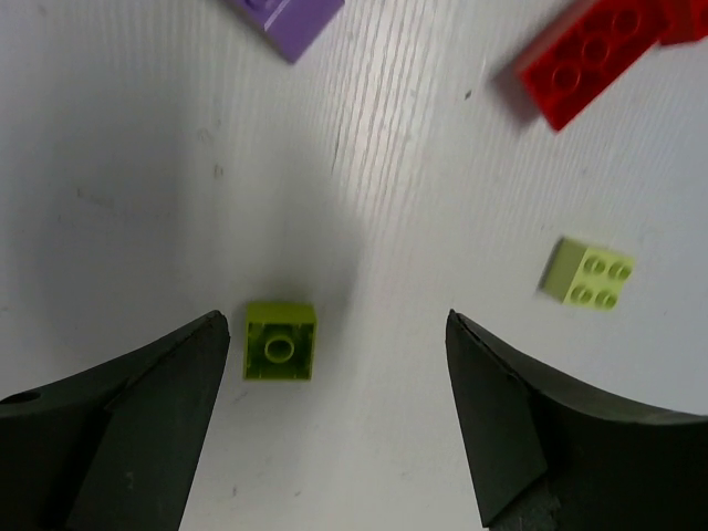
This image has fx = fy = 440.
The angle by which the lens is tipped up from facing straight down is 23°.
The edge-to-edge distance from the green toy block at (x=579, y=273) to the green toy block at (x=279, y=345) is 125 mm.
